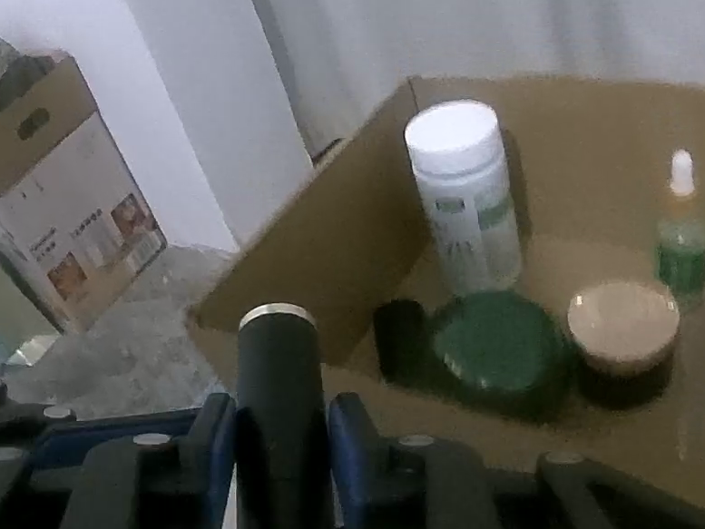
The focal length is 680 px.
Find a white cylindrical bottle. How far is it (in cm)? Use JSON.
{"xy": [456, 147], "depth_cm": 34.2}
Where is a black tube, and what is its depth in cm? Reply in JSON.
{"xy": [285, 499], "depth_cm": 12.6}
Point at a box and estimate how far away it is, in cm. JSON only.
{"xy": [43, 184], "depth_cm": 120.9}
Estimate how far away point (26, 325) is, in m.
1.310
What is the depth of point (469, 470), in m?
0.088
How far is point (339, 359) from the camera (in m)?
0.389
